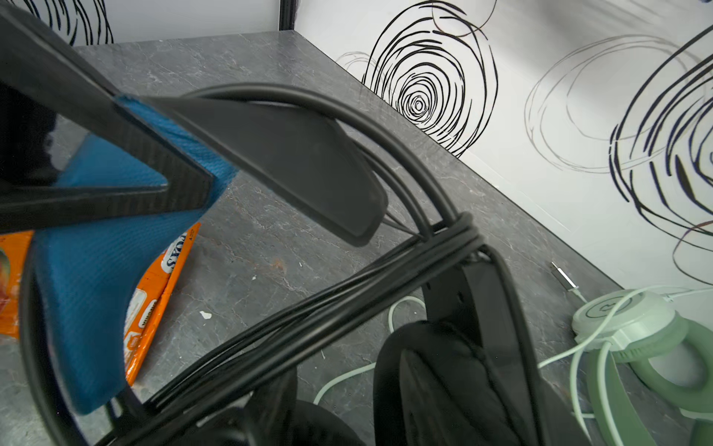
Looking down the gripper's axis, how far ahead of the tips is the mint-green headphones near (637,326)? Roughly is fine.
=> Estimated 0.14 m.
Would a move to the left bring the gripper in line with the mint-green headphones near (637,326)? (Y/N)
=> N
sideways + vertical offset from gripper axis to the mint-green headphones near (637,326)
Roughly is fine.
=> It's 0.33 m to the right and 0.14 m down.
